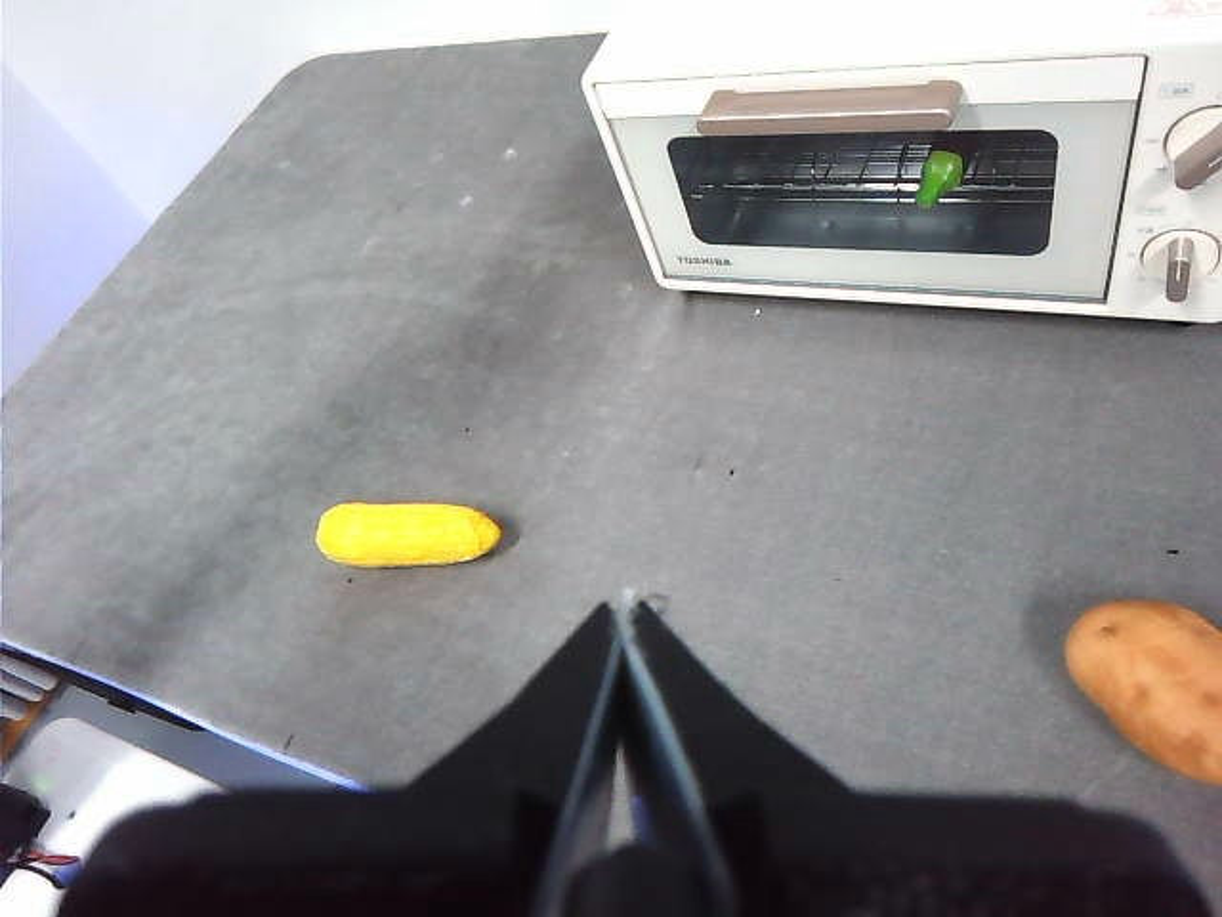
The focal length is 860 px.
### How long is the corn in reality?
Approximately 127 mm

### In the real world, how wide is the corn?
Approximately 39 mm

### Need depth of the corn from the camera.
Approximately 573 mm

